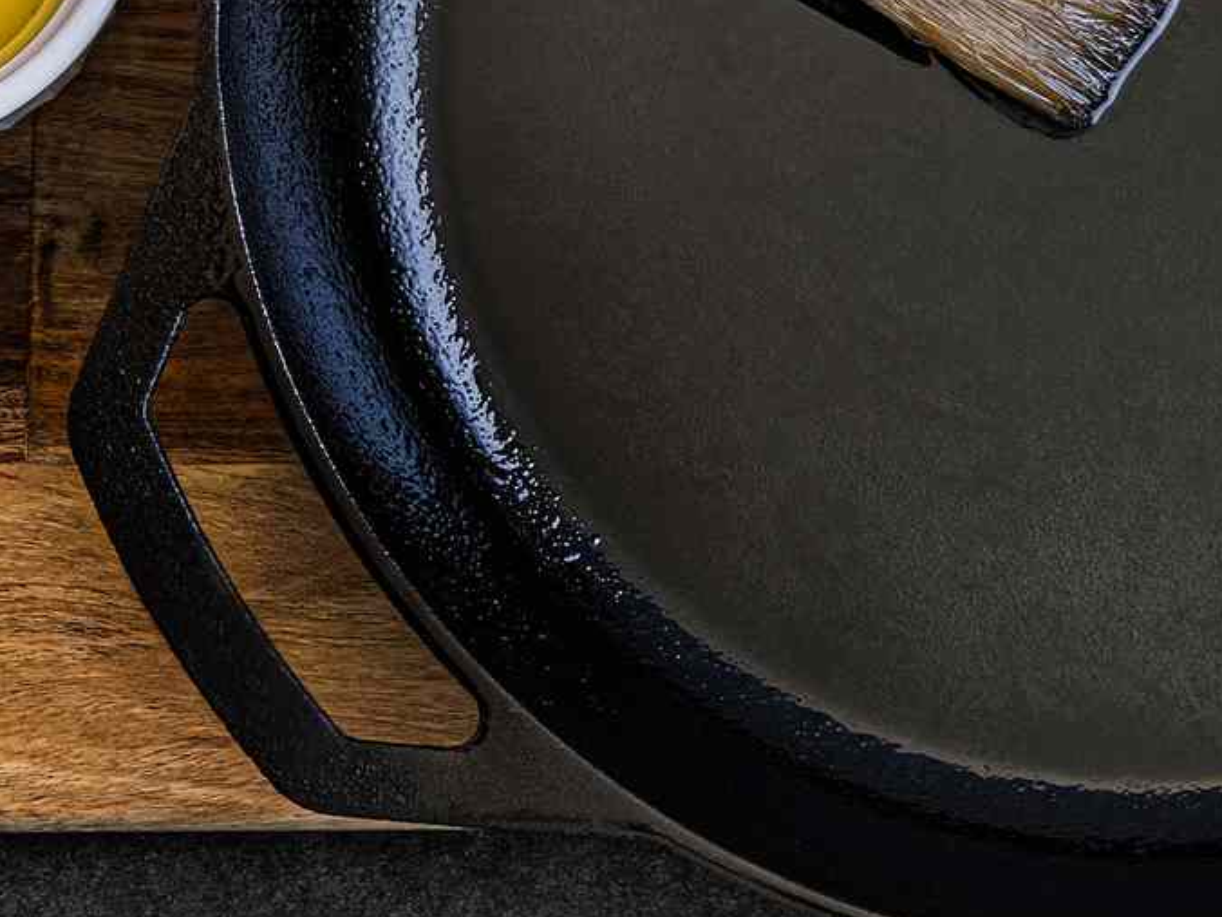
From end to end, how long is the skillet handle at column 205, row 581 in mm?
Maybe 95 millimeters.
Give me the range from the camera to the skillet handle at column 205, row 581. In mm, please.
It's about 482 millimeters away.
